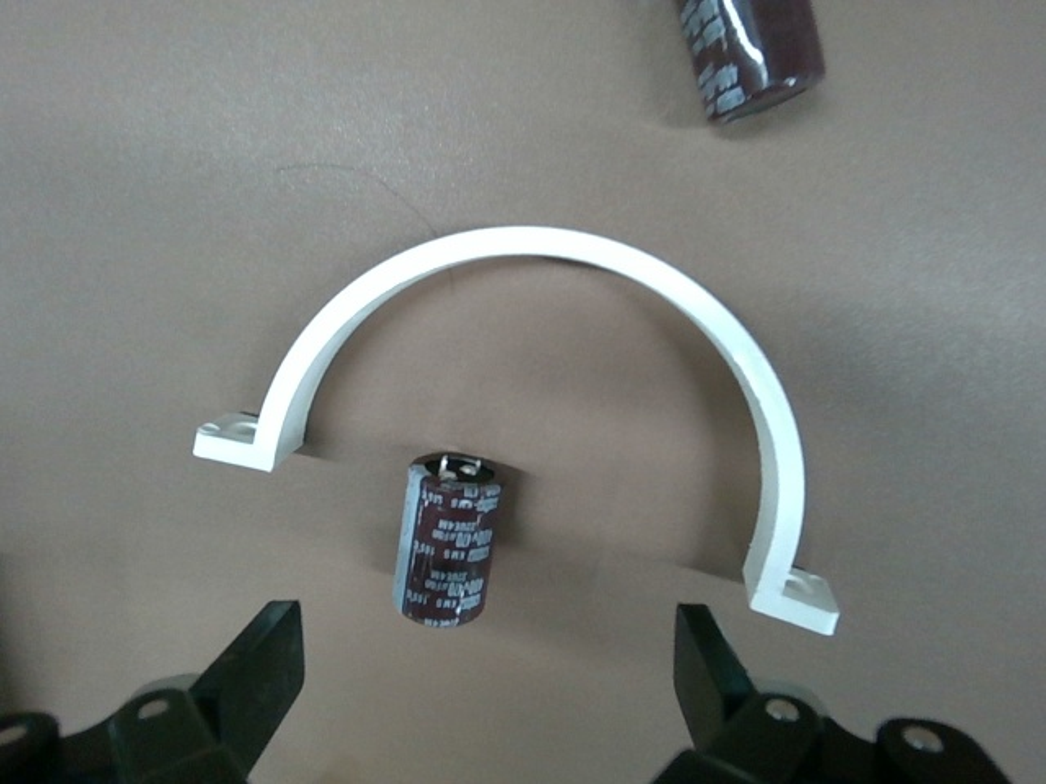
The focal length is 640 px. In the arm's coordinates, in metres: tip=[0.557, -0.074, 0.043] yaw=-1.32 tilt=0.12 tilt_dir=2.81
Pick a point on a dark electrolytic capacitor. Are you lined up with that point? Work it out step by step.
Dark electrolytic capacitor: pixel (450, 539)
Spot straight below the gripper: (507, 554)
Gap right in the image ≈ -0.014 m
Gap up in the image ≈ 0.018 m
Image right, in the arm's axes = (cos(yaw), sin(yaw)) = (cos(-1.32), sin(-1.32)) = (0.248, -0.969)
Image up, in the arm's axes = (-sin(yaw), cos(yaw)) = (0.969, 0.248)
Move = gap right · image right + gap up · image up = -0.014 · (0.248, -0.969) + 0.018 · (0.969, 0.248) = (0.014, 0.018) m
Goal = tip + move = (0.557, -0.074) + (0.014, 0.018) = (0.571, -0.056) m
Length of the move = √(0.014² + 0.018²) = 0.023 m
Lined up (within 0.02 m)? 0.023 ≥ 0.02, so no
